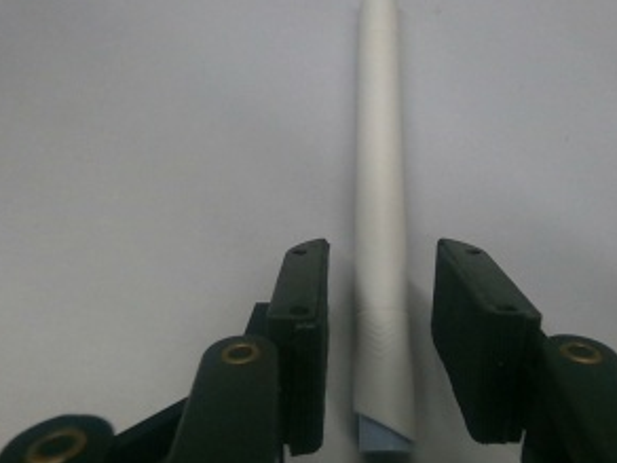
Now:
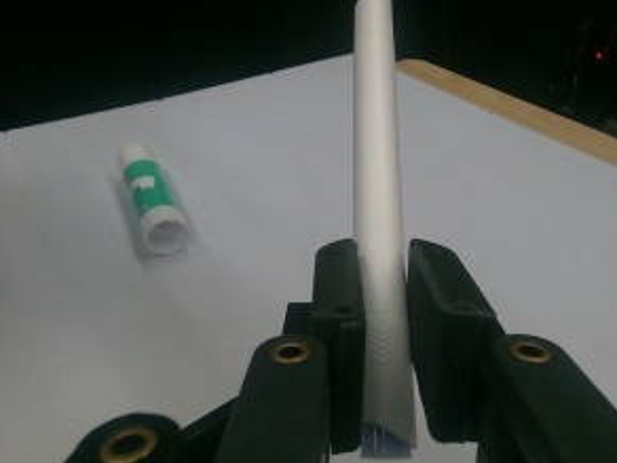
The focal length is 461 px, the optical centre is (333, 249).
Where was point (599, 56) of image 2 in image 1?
out of view
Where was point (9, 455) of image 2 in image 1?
out of view
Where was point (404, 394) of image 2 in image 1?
on the gripper
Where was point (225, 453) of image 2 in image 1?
on the gripper
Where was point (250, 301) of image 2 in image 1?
[86, 47]
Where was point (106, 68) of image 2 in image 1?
out of view
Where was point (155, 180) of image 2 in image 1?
out of view
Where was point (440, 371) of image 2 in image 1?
on the gripper
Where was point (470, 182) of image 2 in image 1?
out of view
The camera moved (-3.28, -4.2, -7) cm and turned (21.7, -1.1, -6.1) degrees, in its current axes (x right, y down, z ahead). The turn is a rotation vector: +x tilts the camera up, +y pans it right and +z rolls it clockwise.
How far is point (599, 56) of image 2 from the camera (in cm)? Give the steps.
Match in image 1: out of view, so can't triangulate
Depth: about 183.4 cm
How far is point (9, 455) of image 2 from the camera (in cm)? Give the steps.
Match in image 1: out of view, so can't triangulate
Depth: about 17.4 cm
